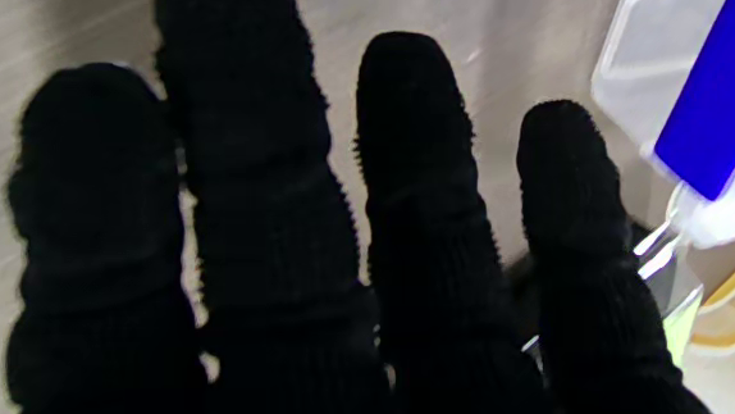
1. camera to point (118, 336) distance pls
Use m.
0.09m
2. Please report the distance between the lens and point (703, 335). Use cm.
55cm
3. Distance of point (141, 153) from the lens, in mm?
88mm
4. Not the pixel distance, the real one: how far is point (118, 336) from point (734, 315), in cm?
58cm
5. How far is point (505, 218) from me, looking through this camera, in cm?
28cm
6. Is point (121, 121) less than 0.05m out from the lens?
no
